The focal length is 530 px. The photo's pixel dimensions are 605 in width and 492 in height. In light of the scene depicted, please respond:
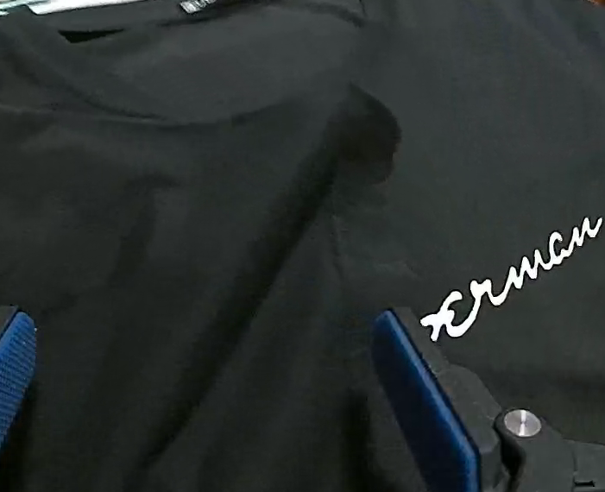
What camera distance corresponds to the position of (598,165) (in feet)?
0.71

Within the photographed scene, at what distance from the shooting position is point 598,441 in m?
0.14

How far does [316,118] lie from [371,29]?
101 mm

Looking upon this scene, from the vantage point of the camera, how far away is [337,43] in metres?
0.22

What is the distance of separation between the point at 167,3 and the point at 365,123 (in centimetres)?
11.6

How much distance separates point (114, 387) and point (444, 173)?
13.3 centimetres

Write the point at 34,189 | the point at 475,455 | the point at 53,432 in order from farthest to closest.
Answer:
the point at 34,189 > the point at 53,432 > the point at 475,455

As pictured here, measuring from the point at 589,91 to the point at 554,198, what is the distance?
0.311 feet

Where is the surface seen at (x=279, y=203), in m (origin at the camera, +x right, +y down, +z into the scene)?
(-0.006, -0.012, 0.148)

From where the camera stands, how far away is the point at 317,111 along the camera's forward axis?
16.3cm

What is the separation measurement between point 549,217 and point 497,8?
6.02 inches

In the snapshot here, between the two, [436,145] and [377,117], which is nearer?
[377,117]

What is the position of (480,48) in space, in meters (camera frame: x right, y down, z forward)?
(0.093, -0.095, 0.246)

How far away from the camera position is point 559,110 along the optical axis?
0.23 m

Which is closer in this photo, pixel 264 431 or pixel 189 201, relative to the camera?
pixel 264 431

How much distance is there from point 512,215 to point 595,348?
58mm

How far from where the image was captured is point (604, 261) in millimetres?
184

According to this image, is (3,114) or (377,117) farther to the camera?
(377,117)

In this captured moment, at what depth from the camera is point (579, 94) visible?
24.4cm

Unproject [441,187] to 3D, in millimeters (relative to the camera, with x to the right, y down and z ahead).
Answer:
(50, -20, 186)

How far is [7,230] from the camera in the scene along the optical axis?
0.13m

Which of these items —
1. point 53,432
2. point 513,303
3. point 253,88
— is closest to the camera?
point 53,432

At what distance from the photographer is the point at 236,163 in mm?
160
